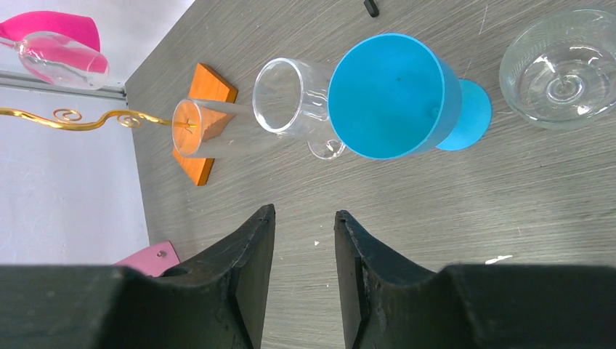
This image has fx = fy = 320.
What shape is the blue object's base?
The blue object's base is round, like a flat disc.
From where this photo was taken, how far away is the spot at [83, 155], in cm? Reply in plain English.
Its depth is about 84.2 cm.
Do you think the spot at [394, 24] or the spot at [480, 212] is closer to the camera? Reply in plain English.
The closer one is the spot at [480, 212].
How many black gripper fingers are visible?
Two
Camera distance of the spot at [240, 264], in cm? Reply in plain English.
Estimated at 7.9 cm.
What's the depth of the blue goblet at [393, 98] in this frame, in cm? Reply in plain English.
That's 27.4 cm.
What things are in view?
Blue goblet, clear glasses, glass with orange base, pink item, gold curled metal piece, black gripper
